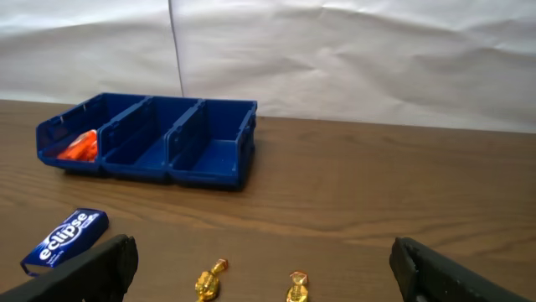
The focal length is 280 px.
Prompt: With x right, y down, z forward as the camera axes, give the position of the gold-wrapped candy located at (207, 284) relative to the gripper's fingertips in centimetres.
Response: (-5.6, 9.2, 15.7)

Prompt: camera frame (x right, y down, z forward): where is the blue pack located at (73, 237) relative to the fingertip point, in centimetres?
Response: (-20.3, 5.8, 18.6)

